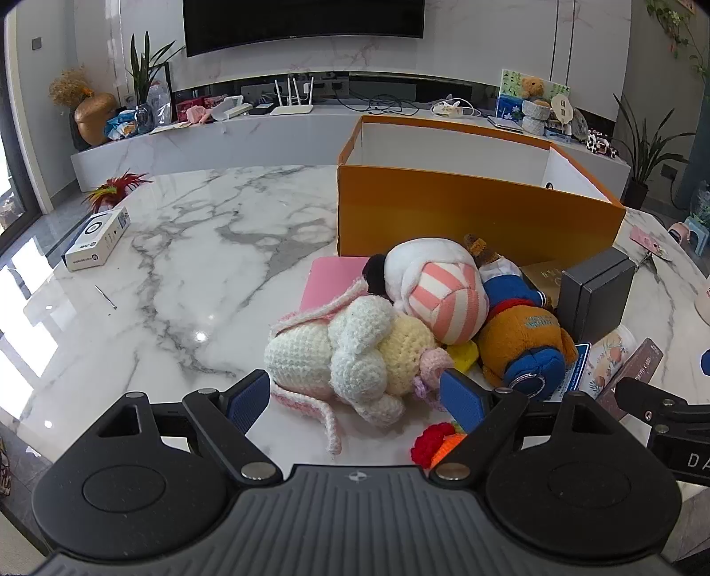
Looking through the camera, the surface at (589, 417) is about 7.5 cm away.
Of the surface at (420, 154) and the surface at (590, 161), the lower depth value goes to the surface at (420, 154).
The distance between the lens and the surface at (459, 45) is 112.3 cm.
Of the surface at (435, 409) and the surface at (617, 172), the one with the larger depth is the surface at (617, 172).
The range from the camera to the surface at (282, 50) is 127.2 cm.
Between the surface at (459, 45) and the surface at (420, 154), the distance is 123.2 cm.
